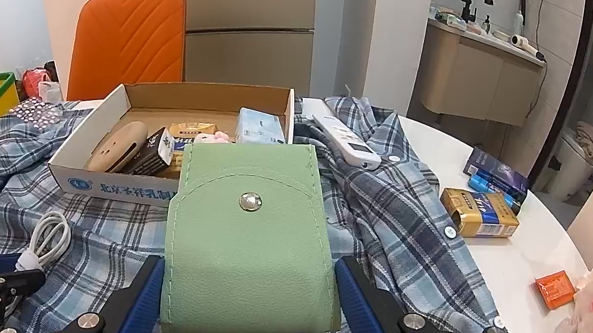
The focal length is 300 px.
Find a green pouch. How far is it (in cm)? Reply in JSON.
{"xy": [247, 270], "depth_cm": 11.5}
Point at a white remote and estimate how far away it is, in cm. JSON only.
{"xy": [357, 154], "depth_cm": 28.3}
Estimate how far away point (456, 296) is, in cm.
17.2
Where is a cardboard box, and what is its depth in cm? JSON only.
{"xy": [157, 105], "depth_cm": 40.6}
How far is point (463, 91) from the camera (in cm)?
110.8
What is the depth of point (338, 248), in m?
0.233
